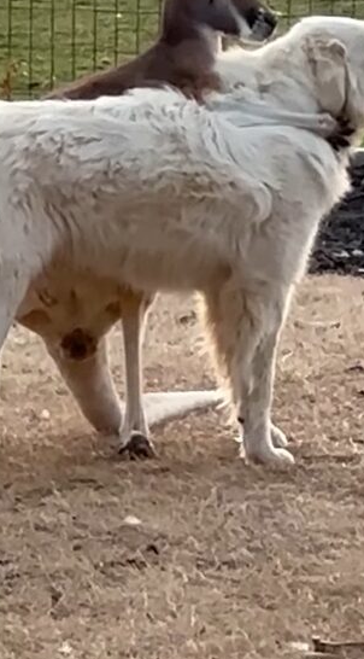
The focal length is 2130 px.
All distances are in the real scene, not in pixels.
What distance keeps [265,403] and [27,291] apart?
74cm

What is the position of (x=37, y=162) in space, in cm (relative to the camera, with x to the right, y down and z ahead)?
(-38, -44, 561)

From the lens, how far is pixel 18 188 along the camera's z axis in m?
5.58

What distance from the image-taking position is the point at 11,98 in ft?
30.7

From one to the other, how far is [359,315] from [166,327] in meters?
0.68

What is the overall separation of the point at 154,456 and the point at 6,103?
106cm

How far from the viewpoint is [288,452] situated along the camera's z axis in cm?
590

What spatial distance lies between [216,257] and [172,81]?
26.4 inches

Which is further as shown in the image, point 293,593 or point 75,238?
point 75,238

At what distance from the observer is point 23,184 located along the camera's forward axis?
5590 mm

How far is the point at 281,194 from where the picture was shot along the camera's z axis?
5918 millimetres

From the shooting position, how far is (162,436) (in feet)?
20.3

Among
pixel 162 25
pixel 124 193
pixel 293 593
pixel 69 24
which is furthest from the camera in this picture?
pixel 69 24

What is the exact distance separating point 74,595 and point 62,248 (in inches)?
55.6

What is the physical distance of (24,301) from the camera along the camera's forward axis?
232 inches

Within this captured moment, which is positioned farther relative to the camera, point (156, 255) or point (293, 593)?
point (156, 255)

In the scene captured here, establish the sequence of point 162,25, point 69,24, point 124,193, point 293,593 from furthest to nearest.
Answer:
point 69,24
point 162,25
point 124,193
point 293,593

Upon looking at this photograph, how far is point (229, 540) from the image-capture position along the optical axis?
4981 mm

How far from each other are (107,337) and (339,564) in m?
2.35

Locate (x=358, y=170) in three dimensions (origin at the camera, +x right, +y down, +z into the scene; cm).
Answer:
(78, -70, 931)

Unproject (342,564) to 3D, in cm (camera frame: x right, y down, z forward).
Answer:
(36, 53, 480)

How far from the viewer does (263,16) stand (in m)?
6.90

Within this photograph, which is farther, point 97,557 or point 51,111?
point 51,111
